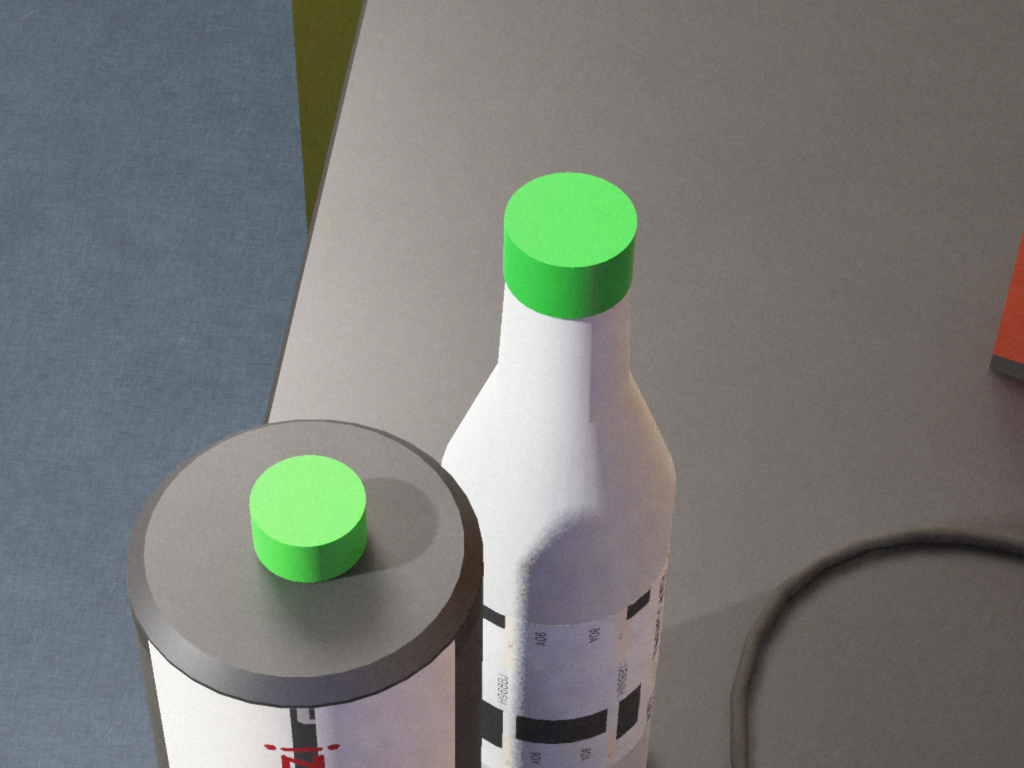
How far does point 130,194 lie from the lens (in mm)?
2042

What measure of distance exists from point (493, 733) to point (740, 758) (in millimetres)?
94

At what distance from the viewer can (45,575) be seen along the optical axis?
70.24 inches

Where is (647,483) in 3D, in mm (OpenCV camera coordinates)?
(33, 25, 602)

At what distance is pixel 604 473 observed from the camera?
1.936 feet

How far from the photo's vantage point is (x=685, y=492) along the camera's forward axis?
794 millimetres

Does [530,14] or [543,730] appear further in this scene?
[530,14]

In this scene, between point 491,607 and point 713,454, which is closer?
point 491,607

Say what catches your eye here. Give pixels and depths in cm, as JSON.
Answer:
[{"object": "cap", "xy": [309, 518], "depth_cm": 49.1}]

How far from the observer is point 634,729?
26.59 inches

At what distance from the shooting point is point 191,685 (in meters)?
0.488

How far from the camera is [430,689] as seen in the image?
0.497 metres

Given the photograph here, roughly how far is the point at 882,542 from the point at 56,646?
1.072 m

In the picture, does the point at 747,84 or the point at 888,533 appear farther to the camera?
the point at 747,84

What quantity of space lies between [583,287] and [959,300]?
1.104 ft

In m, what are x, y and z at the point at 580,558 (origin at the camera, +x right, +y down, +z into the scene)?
(0.017, 0.043, 0.600)

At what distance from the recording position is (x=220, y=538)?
50.3 centimetres

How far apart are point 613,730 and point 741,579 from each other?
0.393 ft
